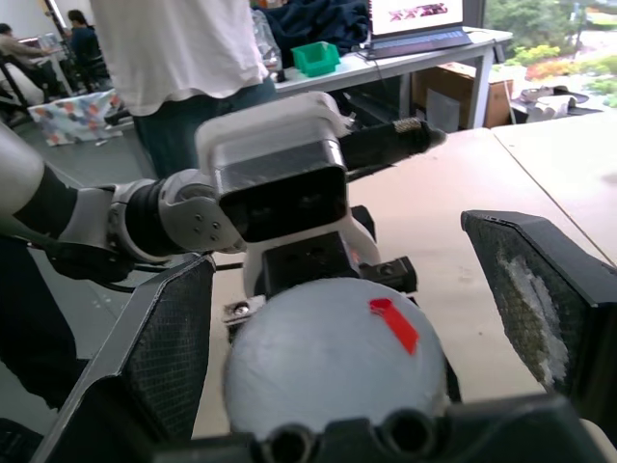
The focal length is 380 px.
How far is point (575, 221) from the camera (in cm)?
38.8
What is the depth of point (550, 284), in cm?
6.6
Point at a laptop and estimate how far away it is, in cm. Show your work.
Location: (406, 26)
Edge pixels: (370, 29), (462, 29)
Size in the image = 462 - 370 = 92 px
Real size ≈ 29.4 cm
Distance = focal length · real size / size in the image = 380 · 29.4 / 92 = 121.4 cm
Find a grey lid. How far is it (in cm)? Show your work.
Location: (315, 361)
Edge pixels: (225, 368), (438, 340)
Size in the image = √((438 - 225)² + (368 - 340)²) = 215 px
Real size ≈ 5.0 cm
Distance = focal length · real size / size in the image = 380 · 5.0 / 215 = 8.8 cm
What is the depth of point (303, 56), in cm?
112.4
